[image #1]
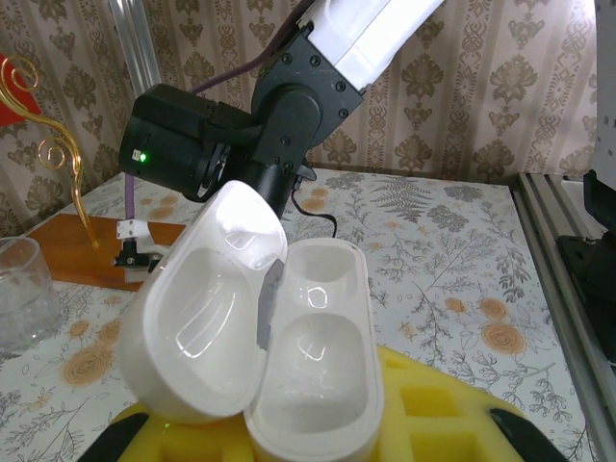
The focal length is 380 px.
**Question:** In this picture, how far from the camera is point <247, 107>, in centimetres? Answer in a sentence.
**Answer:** The camera depth at point <247, 107> is 74.8 cm.

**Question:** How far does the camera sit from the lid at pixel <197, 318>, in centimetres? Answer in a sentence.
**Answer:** The camera depth at the lid at pixel <197, 318> is 6.0 cm.

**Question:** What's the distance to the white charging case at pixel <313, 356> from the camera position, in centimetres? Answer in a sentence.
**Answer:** The white charging case at pixel <313, 356> lies at roughly 6.5 cm from the camera.

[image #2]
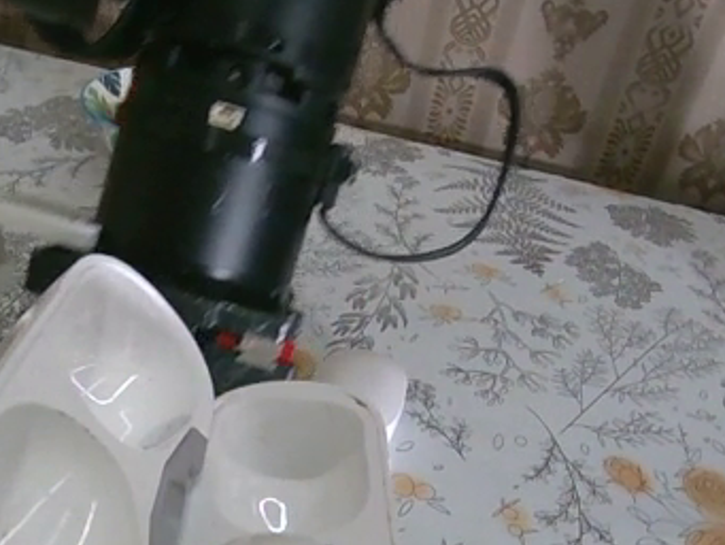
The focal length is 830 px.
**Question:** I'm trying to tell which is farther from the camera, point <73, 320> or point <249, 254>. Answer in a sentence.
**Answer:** In this photo, of point <73, 320> and point <249, 254>, the more distant one is point <249, 254>.

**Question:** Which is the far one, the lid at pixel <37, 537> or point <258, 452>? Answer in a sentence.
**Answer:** Seen from the camera, of the lid at pixel <37, 537> and point <258, 452> the further one is point <258, 452>.

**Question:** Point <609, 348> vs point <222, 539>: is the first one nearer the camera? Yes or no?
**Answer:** no

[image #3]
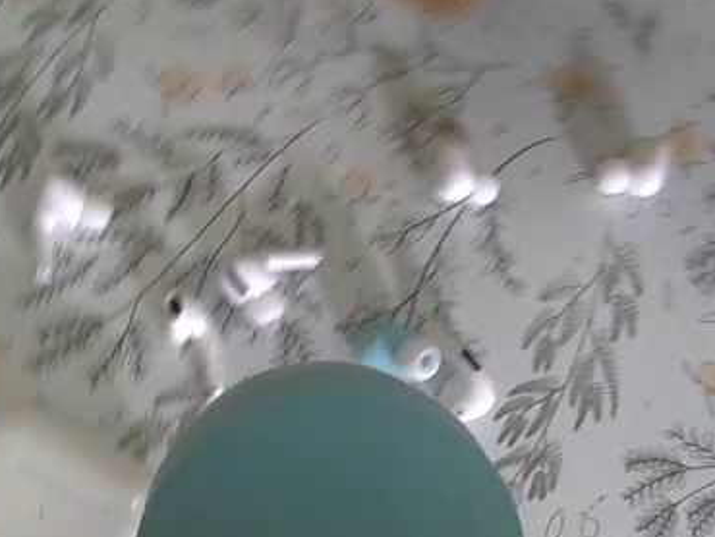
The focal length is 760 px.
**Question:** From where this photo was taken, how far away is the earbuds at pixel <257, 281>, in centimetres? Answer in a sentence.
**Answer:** The camera sees the earbuds at pixel <257, 281> at a depth of 21.7 cm.

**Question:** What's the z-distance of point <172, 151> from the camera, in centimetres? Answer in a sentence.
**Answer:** The camera depth at point <172, 151> is 24.2 cm.

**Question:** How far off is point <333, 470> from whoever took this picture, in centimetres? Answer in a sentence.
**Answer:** From the viewpoint of this photo, point <333, 470> is 7.2 cm away.

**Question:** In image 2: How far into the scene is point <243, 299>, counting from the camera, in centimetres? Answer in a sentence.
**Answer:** Point <243, 299> appears at a camera distance of 20.8 cm.

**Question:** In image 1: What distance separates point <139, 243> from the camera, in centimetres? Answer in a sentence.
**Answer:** Point <139, 243> lies at roughly 31.0 cm from the camera.

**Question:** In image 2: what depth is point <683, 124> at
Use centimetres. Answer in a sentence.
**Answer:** Relative to the camera, point <683, 124> sits at a depth of 67.4 cm.

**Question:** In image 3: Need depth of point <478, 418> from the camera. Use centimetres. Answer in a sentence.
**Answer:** The distance from the camera to point <478, 418> is 22.8 cm.

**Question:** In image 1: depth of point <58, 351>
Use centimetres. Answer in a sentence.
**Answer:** Along the camera's viewing axis, point <58, 351> is 36.7 cm out.

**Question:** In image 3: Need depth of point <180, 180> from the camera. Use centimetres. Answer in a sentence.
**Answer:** The distance between the lens and point <180, 180> is 23.9 cm.

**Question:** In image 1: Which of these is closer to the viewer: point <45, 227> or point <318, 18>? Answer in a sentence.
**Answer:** Depth-wise, of point <45, 227> and point <318, 18>, the nearer is point <318, 18>.

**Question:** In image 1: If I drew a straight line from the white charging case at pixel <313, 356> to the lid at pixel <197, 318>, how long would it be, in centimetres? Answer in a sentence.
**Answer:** The distance from the white charging case at pixel <313, 356> to the lid at pixel <197, 318> is 2.1 cm.

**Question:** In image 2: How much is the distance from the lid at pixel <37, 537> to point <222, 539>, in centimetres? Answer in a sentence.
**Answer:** In the real scene, the lid at pixel <37, 537> and point <222, 539> are separated by 2.0 cm, point to point.

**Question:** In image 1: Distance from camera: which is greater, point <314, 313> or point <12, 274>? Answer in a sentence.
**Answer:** Between point <314, 313> and point <12, 274>, the more distant from the lens is point <12, 274>.

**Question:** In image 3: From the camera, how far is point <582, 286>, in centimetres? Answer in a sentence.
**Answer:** The distance from the camera to point <582, 286> comes out to 25.4 cm.

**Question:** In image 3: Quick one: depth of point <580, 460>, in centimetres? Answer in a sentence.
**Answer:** Point <580, 460> sits 23.0 cm from the camera.

